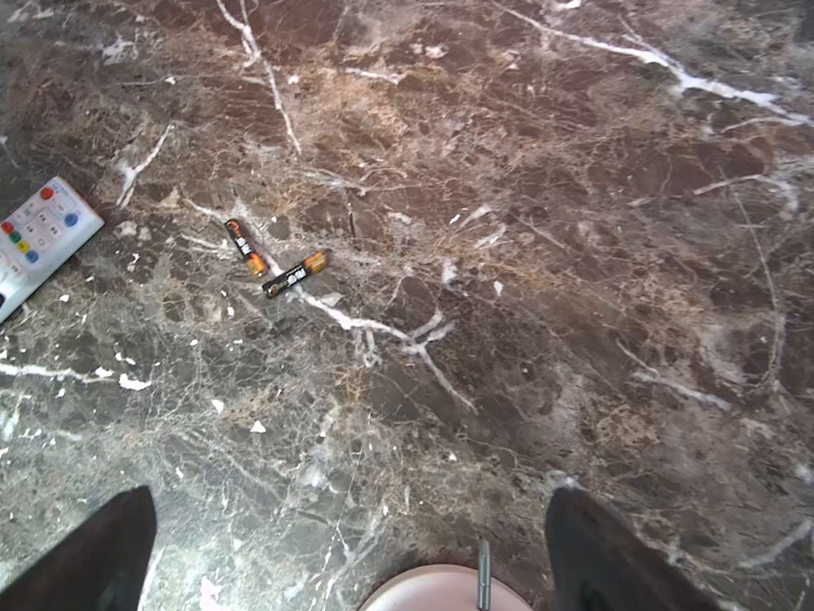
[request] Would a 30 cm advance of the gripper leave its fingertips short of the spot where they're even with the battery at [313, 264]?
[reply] no
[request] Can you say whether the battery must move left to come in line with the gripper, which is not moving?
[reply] no
